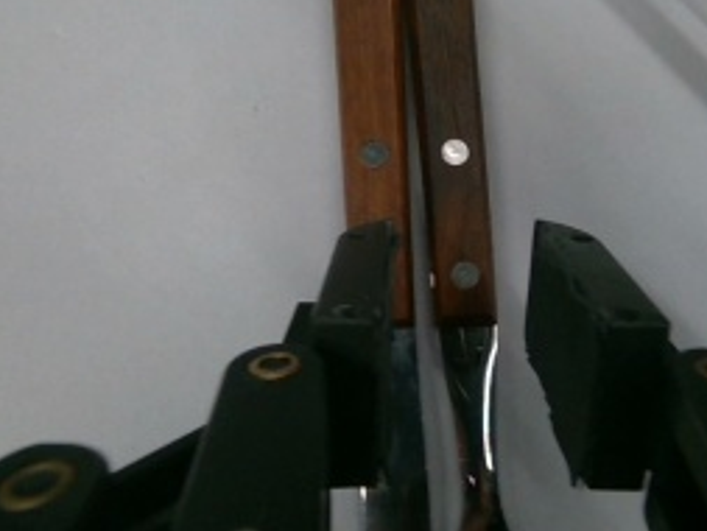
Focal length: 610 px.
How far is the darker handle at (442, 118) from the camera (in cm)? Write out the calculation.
Actual size: about 1.3 cm
Opposite edges: (420, 120), (479, 116)
Size in pixels = sqrt((479 - 420)^2 + (120 - 116)^2) = 59 px
Depth = focal length * actual size / size in pixels = 610 * 1.3 / 59 = 13.4 cm
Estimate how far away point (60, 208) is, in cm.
13.6
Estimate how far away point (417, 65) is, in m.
0.136
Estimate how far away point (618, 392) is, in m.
0.071
